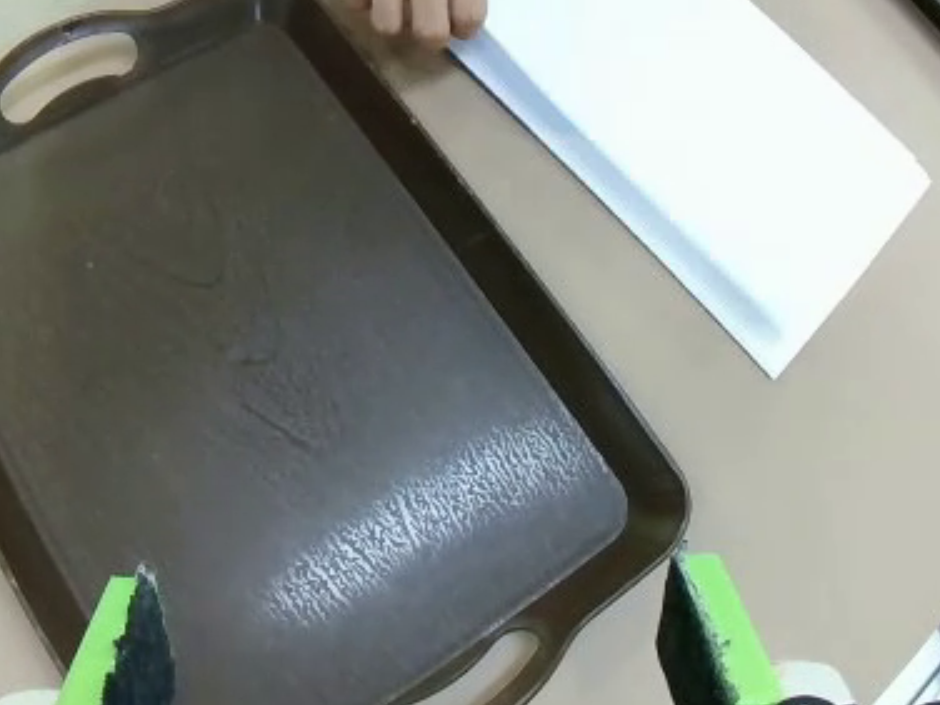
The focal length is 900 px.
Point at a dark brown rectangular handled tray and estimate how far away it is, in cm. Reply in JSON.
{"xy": [221, 336], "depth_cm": 44.0}
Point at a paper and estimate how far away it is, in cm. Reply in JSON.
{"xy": [726, 148], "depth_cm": 52.5}
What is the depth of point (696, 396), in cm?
46.7
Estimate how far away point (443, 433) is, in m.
0.438
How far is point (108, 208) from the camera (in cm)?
45.5
